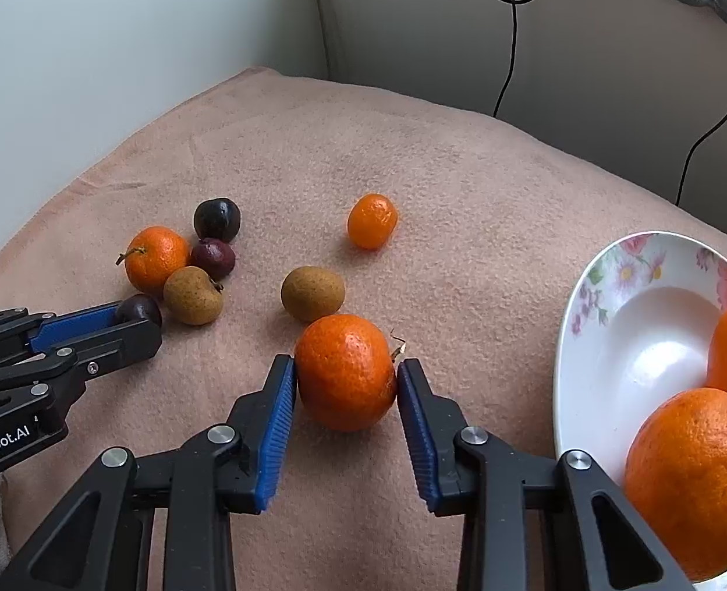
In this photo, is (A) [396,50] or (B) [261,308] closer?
(B) [261,308]

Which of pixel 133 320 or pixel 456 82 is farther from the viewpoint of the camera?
pixel 456 82

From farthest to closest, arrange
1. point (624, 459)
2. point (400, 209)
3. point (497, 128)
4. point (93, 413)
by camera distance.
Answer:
point (497, 128) > point (400, 209) > point (93, 413) > point (624, 459)

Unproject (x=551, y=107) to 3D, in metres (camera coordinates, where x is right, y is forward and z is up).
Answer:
(0.208, 0.312, 0.200)

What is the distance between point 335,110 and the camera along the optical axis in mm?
268

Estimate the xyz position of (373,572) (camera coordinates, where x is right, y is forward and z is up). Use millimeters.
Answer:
(5, 97, -96)

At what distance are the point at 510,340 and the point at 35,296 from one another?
299mm

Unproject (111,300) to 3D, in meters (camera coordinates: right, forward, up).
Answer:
(-0.146, 0.171, -0.005)

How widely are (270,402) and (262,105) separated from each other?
0.958 ft

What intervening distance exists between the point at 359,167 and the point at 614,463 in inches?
8.52

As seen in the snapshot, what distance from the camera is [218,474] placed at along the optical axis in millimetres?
67

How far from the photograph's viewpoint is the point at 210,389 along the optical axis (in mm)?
141

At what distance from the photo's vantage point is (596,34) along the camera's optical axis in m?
0.221

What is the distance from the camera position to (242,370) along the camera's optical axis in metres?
0.147

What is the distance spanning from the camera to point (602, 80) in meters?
0.254

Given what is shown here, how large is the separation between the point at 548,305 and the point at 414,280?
6.6cm

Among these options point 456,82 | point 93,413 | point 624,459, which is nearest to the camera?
point 624,459

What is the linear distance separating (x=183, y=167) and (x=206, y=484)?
251 mm

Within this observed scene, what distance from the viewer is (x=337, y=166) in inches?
8.90

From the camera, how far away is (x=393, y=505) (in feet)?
0.368

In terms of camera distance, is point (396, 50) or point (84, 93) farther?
point (396, 50)

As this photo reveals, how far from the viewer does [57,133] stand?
201mm

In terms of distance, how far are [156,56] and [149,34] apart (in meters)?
0.025
